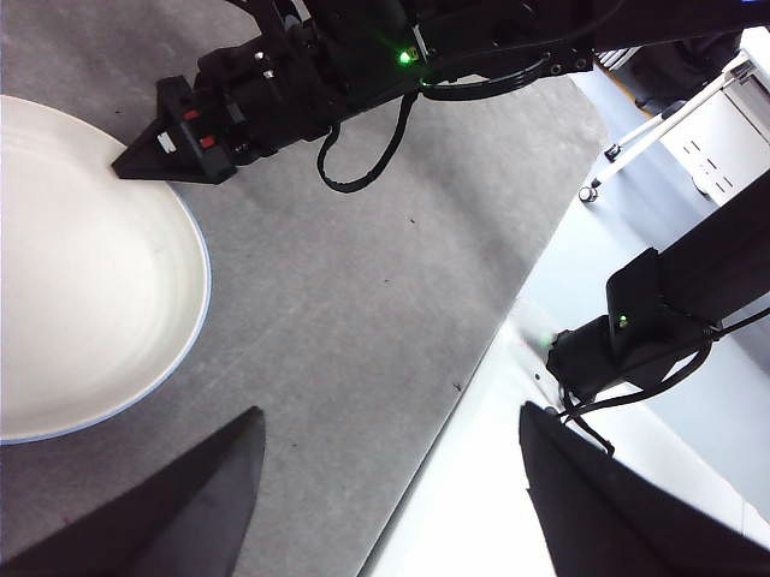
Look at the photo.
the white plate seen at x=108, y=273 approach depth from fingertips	0.204 metres
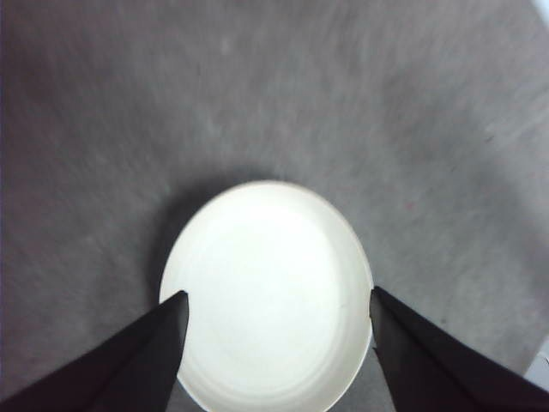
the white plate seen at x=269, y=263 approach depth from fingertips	0.213 metres
